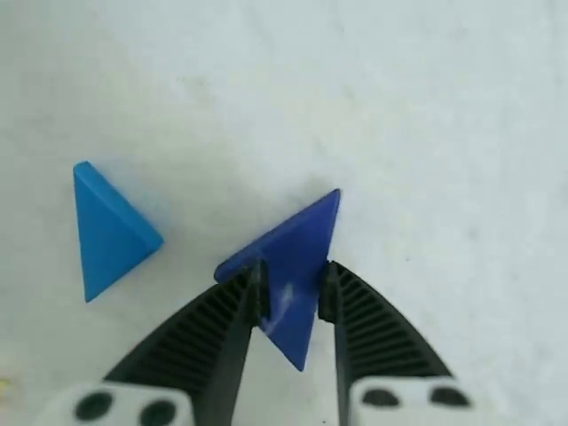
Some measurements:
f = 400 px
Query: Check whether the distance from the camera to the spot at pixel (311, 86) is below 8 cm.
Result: no
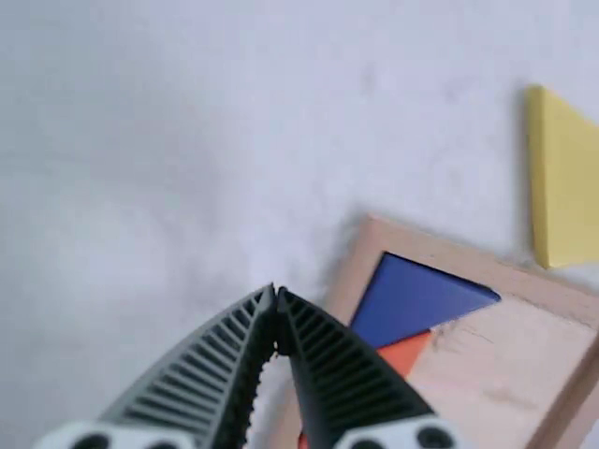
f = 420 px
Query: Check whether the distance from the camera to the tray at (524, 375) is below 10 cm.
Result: no
